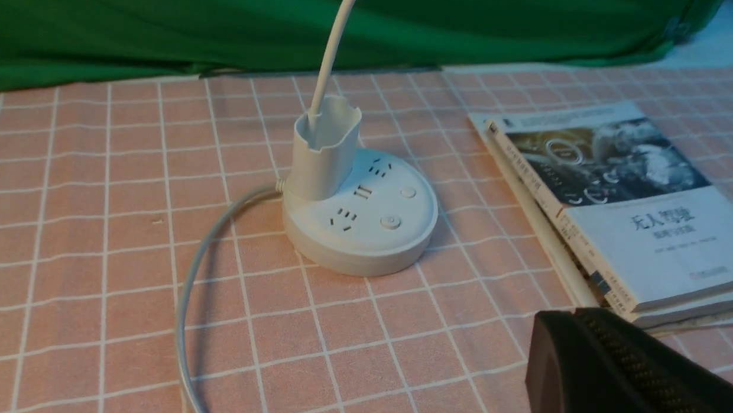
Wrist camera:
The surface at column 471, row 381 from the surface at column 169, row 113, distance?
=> Roughly 0.387 metres.
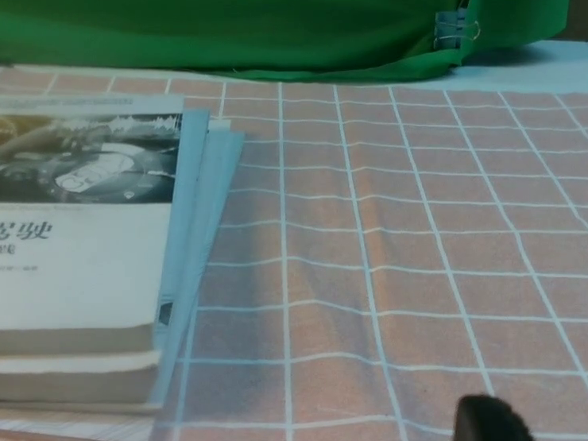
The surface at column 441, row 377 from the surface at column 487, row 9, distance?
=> Roughly 0.347 metres.
